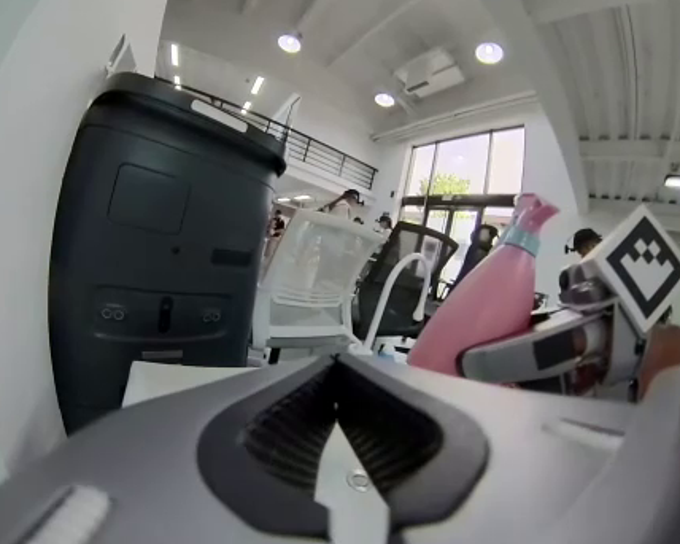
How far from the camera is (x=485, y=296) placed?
0.174 meters

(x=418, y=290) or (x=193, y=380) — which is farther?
(x=418, y=290)

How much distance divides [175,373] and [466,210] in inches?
237.92

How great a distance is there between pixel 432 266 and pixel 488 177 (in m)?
4.948

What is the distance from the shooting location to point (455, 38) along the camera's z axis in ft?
10.366

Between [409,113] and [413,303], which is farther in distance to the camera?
[409,113]

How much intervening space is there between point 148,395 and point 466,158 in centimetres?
665.9

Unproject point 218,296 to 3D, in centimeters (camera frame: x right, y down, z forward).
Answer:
(-30.8, 6.8, 56.9)

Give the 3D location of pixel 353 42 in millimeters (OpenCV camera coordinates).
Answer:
(372, -5097, 3918)

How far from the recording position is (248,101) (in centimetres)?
471.9

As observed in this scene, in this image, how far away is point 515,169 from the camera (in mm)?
4243

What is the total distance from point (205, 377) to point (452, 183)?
639.2 cm

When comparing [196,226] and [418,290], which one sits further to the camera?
[418,290]

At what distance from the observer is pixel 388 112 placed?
20.172 feet

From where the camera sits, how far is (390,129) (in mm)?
6076

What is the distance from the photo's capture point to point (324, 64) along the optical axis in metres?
4.734

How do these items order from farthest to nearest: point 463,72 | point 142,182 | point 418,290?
point 463,72
point 418,290
point 142,182

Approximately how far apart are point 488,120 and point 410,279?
5537mm

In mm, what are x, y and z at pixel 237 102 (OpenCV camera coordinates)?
(-2488, -4075, 4627)

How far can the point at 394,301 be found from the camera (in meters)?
1.269

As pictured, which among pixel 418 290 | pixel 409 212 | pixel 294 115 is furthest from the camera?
pixel 409 212

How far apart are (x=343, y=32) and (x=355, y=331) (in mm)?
5958

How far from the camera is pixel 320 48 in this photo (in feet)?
13.790
